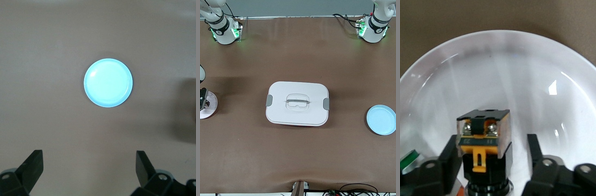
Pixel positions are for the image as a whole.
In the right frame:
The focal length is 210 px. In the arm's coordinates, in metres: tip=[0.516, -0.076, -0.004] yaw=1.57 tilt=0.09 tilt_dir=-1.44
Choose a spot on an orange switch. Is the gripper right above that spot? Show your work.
Orange switch: at (484, 140)
Going straight down, the gripper lands at: (493, 144)
Error right in the image ≈ -0.001 m
Error up in the image ≈ 0.019 m
Image right, in the arm's axes = (cos(yaw), sin(yaw)) = (cos(1.57), sin(1.57)) = (0.001, 1.000)
Image up, in the arm's axes = (-sin(yaw), cos(yaw)) = (-1.000, 0.001)
Move = error right × image right + error up × image up = -0.001 × (0.001, 1.000) + 0.019 × (-1.000, 0.001) = (-0.019, -0.001) m
Target = tip + move = (0.516, -0.076) + (-0.019, -0.001) = (0.497, -0.077) m
Length of the move = √((-0.019)² + (-0.001)²) = 0.019 m
Lined up (within 0.02 m)? 0.019 < 0.02, so yes
